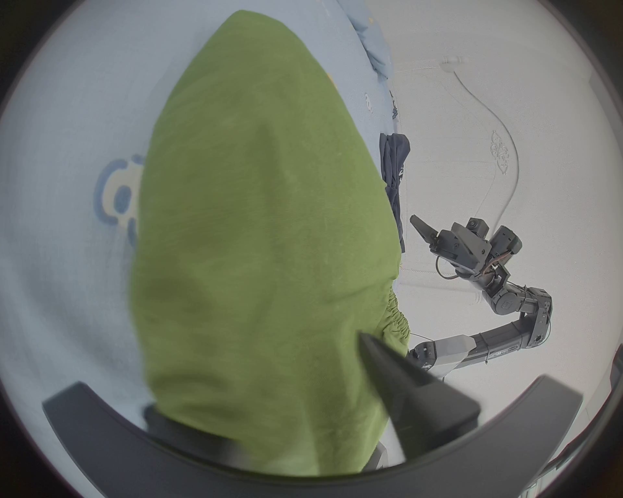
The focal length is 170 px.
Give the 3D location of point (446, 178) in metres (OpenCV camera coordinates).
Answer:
(0.642, -0.336, 0.625)

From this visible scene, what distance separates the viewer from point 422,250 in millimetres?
714

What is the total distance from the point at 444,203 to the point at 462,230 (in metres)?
0.67

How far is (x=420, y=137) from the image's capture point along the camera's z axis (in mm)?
669

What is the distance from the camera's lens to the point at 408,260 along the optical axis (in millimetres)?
753

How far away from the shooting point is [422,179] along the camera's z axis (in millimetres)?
692

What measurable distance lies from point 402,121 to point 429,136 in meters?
0.18

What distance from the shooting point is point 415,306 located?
72.4 centimetres

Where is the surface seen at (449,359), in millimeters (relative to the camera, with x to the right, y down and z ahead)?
(332, 263, 284)

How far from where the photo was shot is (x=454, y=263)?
22.6 cm

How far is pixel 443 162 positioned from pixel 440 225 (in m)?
0.31

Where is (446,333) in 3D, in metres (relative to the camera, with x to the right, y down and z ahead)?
(0.663, 0.415, 0.632)

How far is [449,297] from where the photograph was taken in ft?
2.08

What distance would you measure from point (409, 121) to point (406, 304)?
0.97 meters

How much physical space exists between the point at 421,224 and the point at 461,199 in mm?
625

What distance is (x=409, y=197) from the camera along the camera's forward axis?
73.8 centimetres

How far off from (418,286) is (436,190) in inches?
18.48

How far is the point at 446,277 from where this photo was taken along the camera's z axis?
639mm
